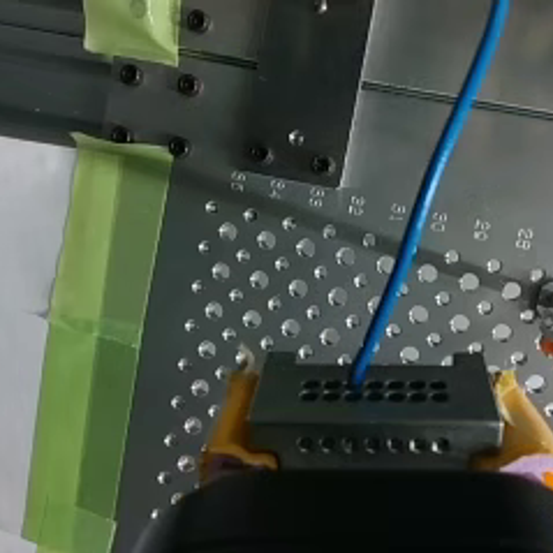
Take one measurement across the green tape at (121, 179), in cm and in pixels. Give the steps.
True size ≈ 4.9 cm
Edge pixels: (48, 341), (137, 354)
Apparent size = √((137 - 48)² + (354 - 341)²) = 90 px
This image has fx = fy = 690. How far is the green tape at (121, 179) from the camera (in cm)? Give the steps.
Depth = focal length × true size / apparent size = 690 × 4.9 / 90 = 37.6 cm
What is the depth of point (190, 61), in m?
0.34
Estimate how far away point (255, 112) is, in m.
0.33
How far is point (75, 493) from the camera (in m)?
0.37
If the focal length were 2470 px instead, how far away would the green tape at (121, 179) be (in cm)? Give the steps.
Depth = focal length × true size / apparent size = 2470 × 4.9 / 90 = 134.5 cm
